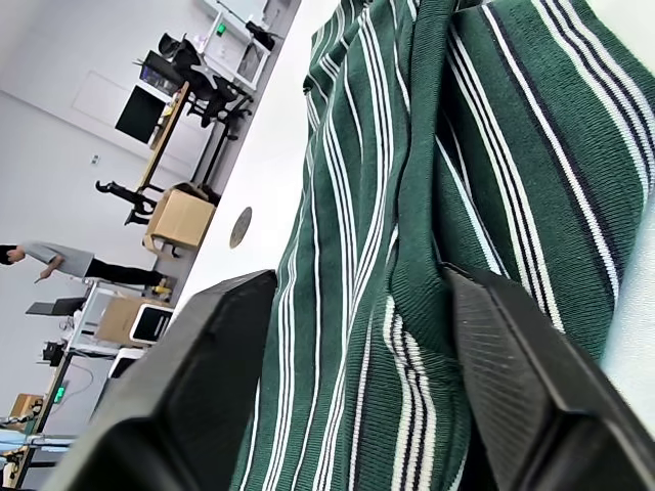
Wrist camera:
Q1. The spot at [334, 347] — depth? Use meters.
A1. 0.178

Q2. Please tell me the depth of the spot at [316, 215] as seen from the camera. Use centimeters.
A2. 21.4

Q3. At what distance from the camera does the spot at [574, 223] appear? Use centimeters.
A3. 10.1

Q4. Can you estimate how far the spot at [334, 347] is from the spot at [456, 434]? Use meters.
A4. 0.102

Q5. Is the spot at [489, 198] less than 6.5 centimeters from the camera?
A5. no

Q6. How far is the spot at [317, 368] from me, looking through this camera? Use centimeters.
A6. 18.3

